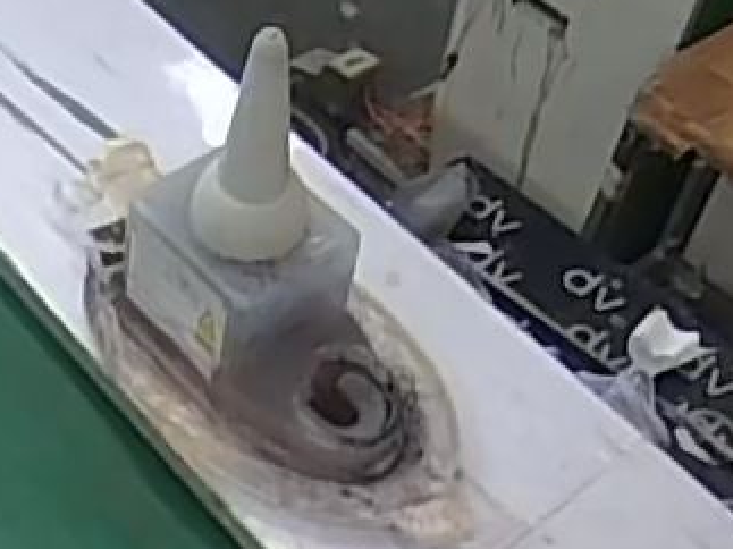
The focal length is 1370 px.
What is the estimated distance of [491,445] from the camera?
2.956ft

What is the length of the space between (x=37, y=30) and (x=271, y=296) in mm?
426

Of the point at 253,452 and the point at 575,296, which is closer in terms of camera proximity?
the point at 253,452

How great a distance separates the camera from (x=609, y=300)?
1184 mm

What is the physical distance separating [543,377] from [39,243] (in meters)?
0.366

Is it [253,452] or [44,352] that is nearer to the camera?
[253,452]

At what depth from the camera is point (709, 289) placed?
1923 millimetres

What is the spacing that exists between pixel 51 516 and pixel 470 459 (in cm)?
27.3

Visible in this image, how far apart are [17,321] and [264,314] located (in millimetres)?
233

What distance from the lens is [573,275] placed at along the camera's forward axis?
3.920ft

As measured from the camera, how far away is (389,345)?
92.6 cm

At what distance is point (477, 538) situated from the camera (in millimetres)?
848

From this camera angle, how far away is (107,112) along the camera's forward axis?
1.082 m

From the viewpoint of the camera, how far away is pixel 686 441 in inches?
42.65

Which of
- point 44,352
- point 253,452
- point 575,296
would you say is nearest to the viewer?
point 253,452

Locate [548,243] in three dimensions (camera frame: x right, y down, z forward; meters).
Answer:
(0.158, -0.028, 1.220)

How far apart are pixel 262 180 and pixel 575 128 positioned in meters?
1.197

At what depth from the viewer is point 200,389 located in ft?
2.876

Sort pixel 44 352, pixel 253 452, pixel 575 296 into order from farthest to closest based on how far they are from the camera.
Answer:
1. pixel 575 296
2. pixel 44 352
3. pixel 253 452

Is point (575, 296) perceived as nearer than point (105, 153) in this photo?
No

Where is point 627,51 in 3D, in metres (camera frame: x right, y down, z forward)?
(0.338, -0.292, 1.806)

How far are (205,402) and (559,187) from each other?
47.67 inches

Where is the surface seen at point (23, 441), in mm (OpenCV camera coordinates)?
(-231, 112, 911)
